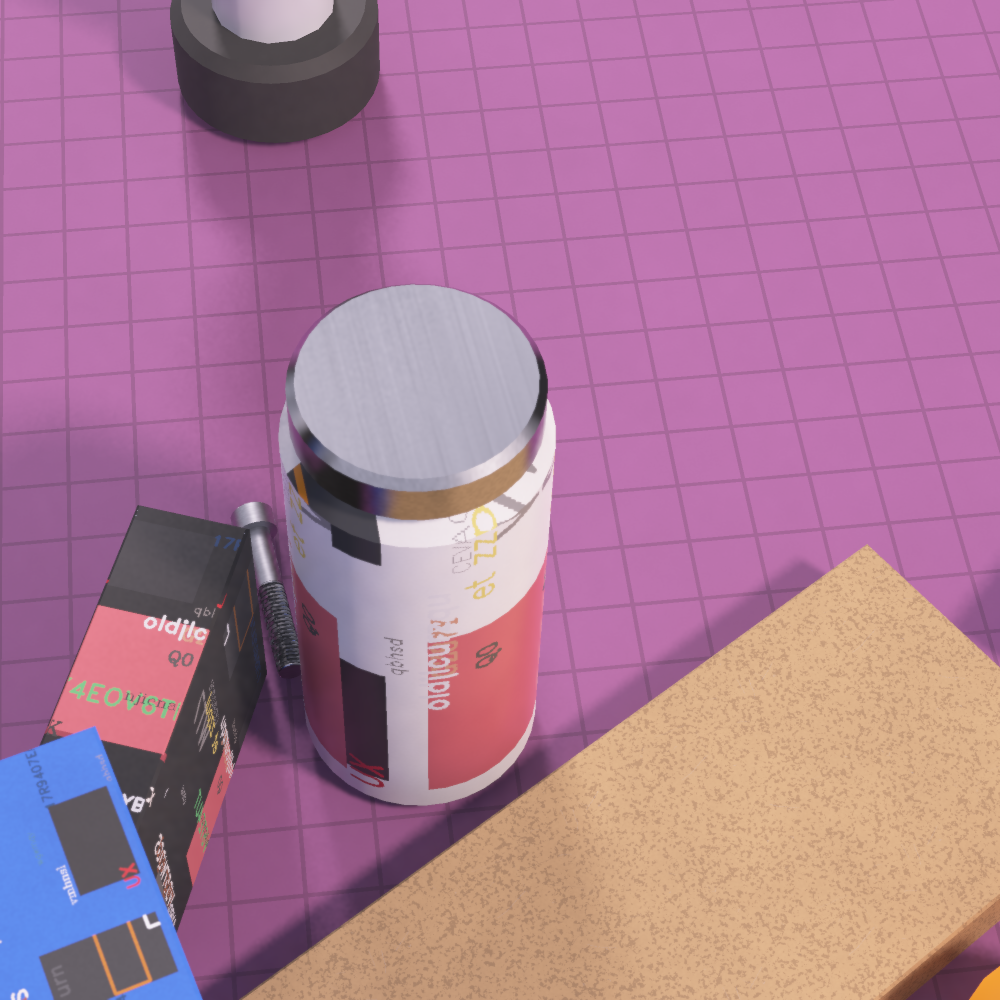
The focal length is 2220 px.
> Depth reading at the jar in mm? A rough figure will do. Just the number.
491
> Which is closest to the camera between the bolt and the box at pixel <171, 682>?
box
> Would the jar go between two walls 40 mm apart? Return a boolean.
False
